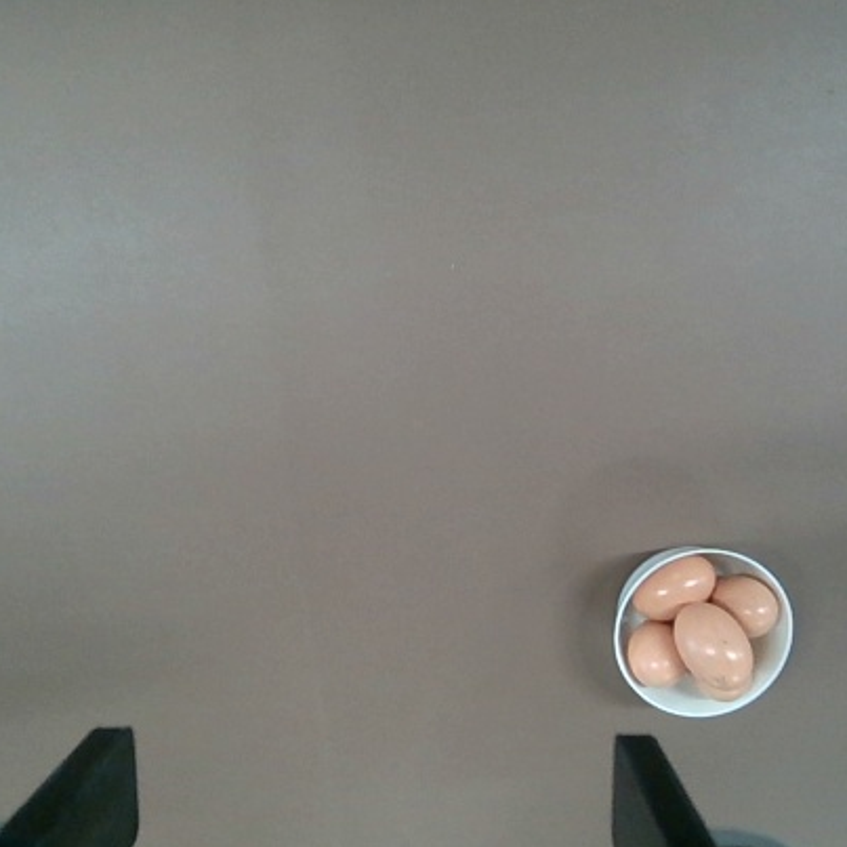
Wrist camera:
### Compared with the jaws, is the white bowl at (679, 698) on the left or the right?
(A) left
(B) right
B

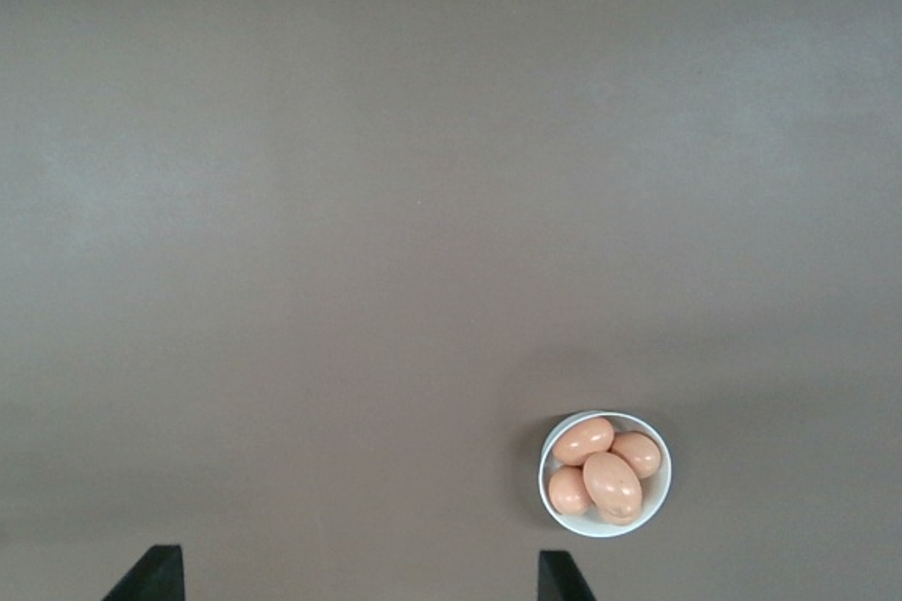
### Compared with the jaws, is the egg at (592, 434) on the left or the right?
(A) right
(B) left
A

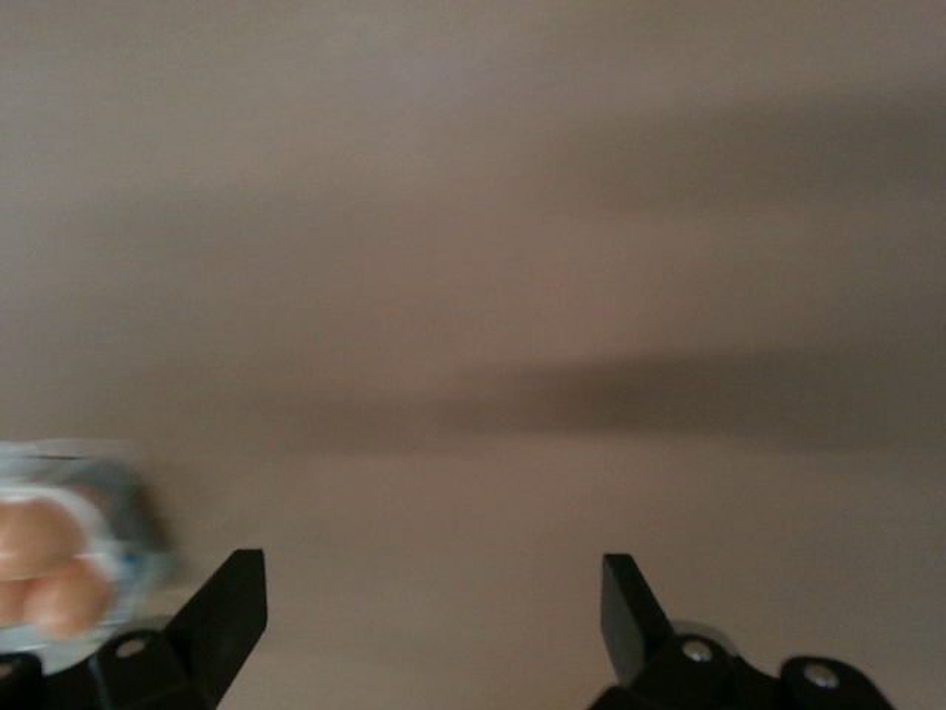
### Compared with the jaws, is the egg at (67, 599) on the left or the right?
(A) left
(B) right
A

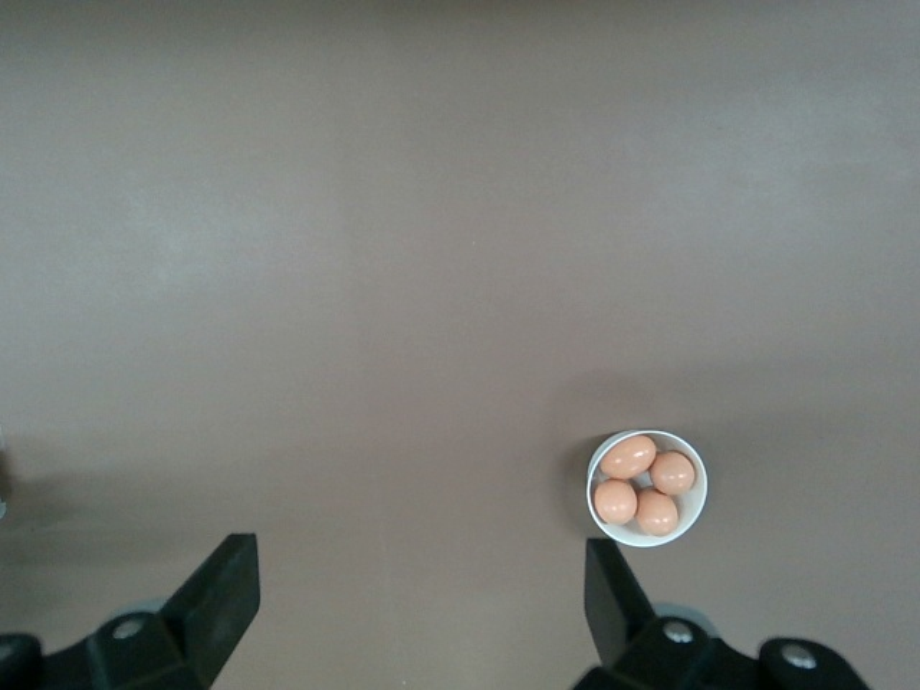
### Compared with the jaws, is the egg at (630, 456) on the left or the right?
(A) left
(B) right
B

